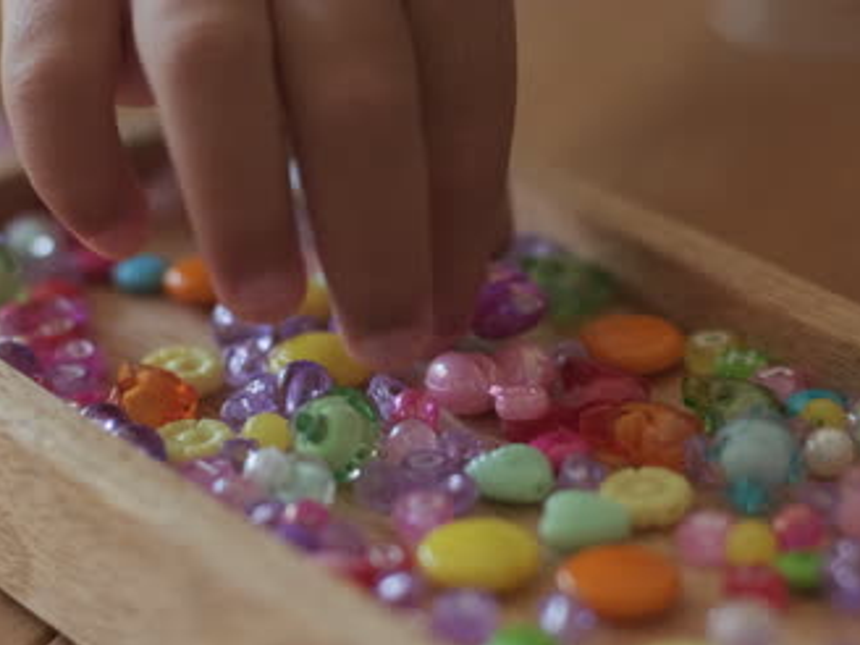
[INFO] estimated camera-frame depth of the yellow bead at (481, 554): 236 mm
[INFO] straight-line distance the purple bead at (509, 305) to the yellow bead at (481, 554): 54 mm
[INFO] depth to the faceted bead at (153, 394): 268 mm
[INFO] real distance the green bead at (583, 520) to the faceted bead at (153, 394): 55 mm
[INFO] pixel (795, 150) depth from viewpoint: 350 mm
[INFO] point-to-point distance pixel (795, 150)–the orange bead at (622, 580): 133 mm
